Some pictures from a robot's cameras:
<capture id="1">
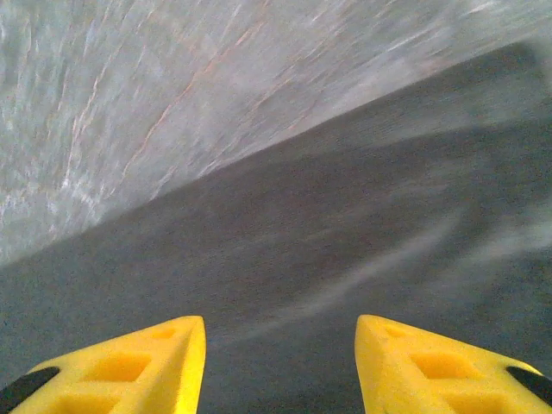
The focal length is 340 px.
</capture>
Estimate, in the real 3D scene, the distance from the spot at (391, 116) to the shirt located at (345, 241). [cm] 5.3 cm
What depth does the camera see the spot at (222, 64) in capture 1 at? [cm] 14.2 cm
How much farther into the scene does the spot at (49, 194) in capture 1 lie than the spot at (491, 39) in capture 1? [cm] 4.1 cm
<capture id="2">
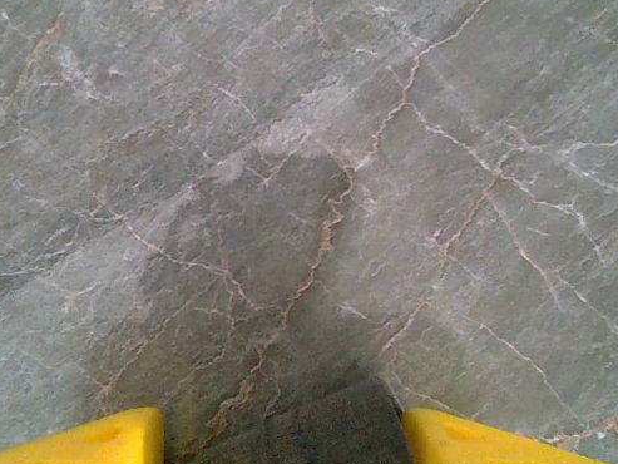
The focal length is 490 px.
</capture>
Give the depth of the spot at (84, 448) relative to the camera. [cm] 7.1 cm
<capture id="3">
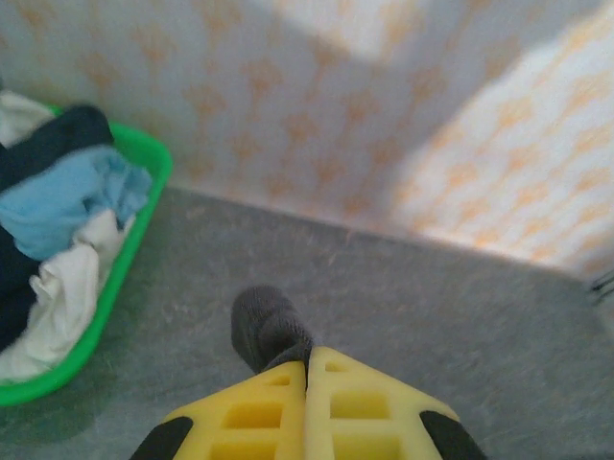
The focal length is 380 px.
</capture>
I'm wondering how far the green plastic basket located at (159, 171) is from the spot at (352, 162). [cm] 29.7 cm
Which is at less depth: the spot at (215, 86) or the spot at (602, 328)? the spot at (215, 86)
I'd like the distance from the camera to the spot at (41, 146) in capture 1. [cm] 16.2 cm
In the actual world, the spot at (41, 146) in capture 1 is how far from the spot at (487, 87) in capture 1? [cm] 19.7 cm
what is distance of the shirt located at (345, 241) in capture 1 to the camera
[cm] 13.8 cm
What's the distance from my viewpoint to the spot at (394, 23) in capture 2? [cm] 9.1 cm
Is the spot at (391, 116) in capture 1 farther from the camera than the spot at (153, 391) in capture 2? yes
